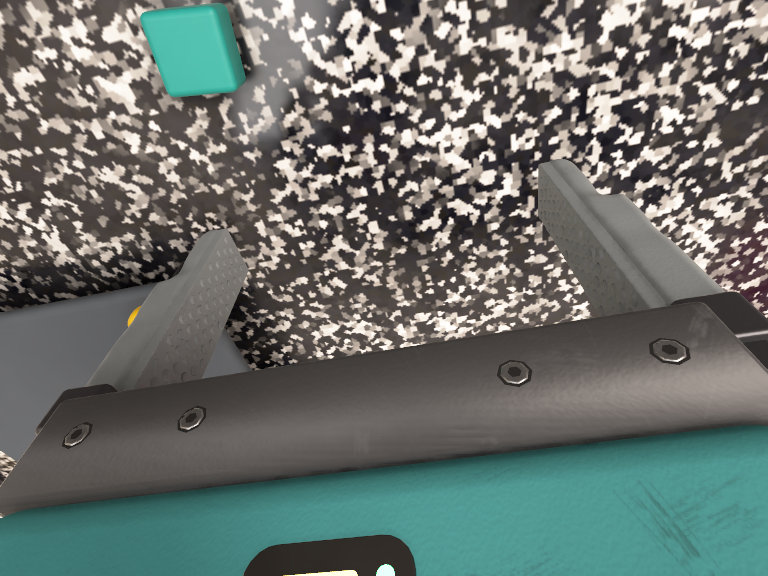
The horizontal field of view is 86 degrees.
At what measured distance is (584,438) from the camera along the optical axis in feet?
0.167

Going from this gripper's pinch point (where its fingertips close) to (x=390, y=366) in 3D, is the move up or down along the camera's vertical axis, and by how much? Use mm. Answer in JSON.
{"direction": "down", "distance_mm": 37}

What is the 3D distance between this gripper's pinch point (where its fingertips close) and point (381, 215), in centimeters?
7.6

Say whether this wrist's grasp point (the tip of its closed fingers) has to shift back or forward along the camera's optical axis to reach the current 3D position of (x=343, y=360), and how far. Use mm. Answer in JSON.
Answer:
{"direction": "back", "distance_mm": 82}

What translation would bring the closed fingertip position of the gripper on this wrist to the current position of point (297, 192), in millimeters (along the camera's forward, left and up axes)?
(66, 44, 26)

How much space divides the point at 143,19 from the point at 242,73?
38 millimetres

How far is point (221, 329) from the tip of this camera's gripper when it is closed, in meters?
0.066

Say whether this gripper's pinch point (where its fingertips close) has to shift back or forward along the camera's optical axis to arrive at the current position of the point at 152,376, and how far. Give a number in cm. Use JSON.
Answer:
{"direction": "back", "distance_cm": 4.9}

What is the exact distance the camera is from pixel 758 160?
20.7 centimetres

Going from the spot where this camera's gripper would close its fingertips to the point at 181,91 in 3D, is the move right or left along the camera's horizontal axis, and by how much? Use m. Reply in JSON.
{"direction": "left", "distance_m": 0.082}

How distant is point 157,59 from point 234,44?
0.099 ft

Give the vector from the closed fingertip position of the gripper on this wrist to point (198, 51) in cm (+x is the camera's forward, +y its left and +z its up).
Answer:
(1.0, 7.1, 6.7)

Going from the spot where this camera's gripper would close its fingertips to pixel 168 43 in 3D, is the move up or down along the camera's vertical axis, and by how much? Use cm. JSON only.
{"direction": "up", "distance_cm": 6.9}

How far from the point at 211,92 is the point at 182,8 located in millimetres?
29

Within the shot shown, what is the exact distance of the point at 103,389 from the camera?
0.091 meters

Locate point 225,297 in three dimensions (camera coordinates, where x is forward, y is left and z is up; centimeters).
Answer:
(14.2, 5.4, -0.3)

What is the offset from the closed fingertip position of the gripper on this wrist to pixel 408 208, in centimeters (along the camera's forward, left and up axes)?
(7.2, -1.4, 1.8)

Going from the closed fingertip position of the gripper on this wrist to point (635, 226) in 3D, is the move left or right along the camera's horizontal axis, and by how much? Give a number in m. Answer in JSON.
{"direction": "right", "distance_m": 0.062}

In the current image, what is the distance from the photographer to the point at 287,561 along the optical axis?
0.045 m

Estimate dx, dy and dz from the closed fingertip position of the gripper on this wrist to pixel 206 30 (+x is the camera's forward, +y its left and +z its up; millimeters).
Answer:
(5, 66, 73)
